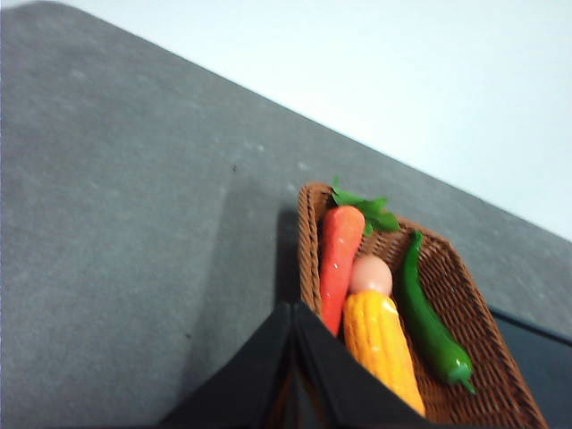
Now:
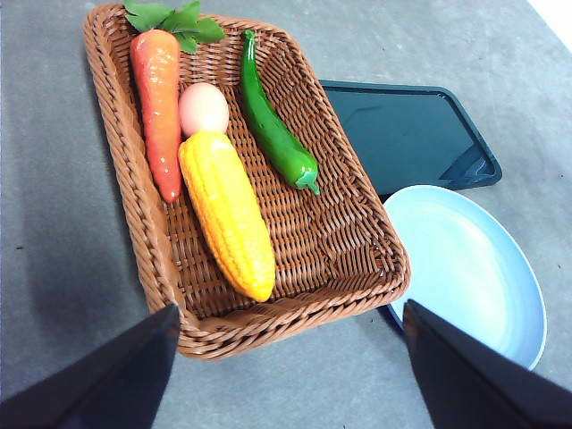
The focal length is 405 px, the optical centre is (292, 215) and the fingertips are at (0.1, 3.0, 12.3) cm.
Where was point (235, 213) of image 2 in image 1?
[395, 372]
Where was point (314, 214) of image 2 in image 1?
[459, 418]
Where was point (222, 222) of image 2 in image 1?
[381, 377]
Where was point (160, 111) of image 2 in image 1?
[338, 265]
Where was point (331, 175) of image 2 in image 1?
[486, 381]
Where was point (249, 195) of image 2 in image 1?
[409, 361]
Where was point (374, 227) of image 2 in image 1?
out of view
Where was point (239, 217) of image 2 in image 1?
[398, 378]
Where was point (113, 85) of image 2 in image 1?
[314, 231]
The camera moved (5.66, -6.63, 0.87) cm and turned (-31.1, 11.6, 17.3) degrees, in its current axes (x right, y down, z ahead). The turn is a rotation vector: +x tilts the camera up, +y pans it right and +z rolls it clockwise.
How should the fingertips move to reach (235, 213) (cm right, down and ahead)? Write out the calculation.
Same point in image 1: (395, 372)
Lens distortion: small
Without the rotation = (395, 372) rotated by (31.1, -11.6, -17.3) degrees = (314, 123)
Shift in y = 123 - 213 = -90 px
Pixels from centre = 123 - 215 = -92 px
Depth = (focal length * move down - pixels from centre * move ahead) / shift = (405 * (-6.63) - (-92) * 0.87) / (-90) = (-2685.15 - (-80.04)) / (-90) = -2605.11 / (-90) = 28.9 cm
Right of the camera = (x - centre x) * depth / focal length = (235 - 292) * 28.9 / 405 = -4.1 cm
Down from the camera = (y - centre y) * depth / focal length = (213 - 215) * 28.9 / 405 = -0.1 cm
Offset = (right, down, depth) - fingertips = (-4.1, -0.1, 28.9) - (0.1, 3.0, 12.3) = (-4.2, -3.1, 16.6) cm
If I closed now, would that point be between the fingertips? no
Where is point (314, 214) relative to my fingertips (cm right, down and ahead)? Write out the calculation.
Same point in image 1: (459, 418)
Lens distortion: small
Without the rotation = (459, 418) rotated by (31.1, -11.6, -17.3) degrees = (374, 143)
Shift in y = 143 - 214 = -71 px
Pixels from centre = 143 - 215 = -72 px
Depth = (focal length * move down - pixels from centre * move ahead) / shift = (405 * (-6.63) - (-72) * 0.87) / (-71) = (-2685.15 - (-62.64)) / (-71) = -2622.51 / (-71) = 36.9 cm
Right of the camera = (x - centre x) * depth / focal length = (314 - 292) * 36.9 / 405 = 2.0 cm
Down from the camera = (y - centre y) * depth / focal length = (214 - 215) * 36.9 / 405 = -0.1 cm
Offset = (right, down, depth) - fingertips = (2.0, -0.1, 36.9) - (0.1, 3.0, 12.3) = (1.9, -3.1, 24.6) cm
If I closed now, would that point be between the fingertips? no
